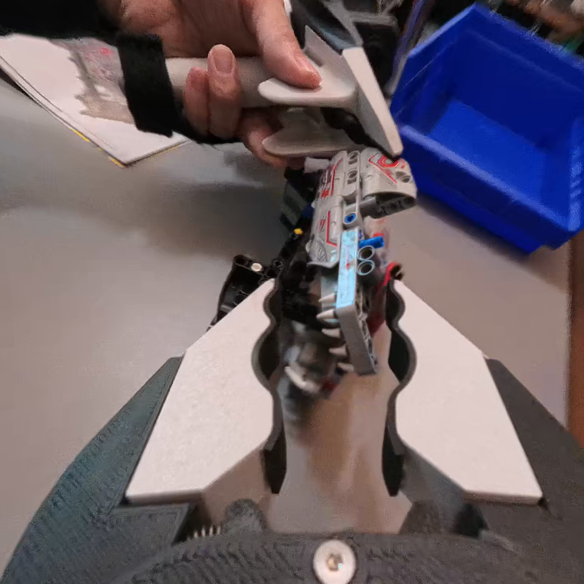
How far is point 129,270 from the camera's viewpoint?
0.243 meters

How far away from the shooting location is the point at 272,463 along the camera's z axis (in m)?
0.072

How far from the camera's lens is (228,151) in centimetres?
34.0

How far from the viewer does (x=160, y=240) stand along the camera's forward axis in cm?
26.3

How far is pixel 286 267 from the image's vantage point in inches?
6.81

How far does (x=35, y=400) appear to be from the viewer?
7.38 inches

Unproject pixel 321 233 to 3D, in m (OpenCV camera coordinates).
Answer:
(0.014, -0.025, 0.163)

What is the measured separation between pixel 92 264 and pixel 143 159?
11.1 cm

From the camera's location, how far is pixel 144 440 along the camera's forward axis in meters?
0.073

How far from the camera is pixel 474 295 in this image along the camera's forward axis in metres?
0.296

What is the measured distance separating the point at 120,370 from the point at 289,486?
0.360 feet

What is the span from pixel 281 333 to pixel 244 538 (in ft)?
0.384

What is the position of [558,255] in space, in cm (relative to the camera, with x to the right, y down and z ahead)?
(28.9, -3.9, 35.8)

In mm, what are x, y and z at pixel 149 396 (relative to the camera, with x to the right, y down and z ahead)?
(-31, 24, 84)

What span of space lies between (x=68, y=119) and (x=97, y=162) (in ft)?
0.172

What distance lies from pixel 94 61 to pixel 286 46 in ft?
0.853

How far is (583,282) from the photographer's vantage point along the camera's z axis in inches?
13.48
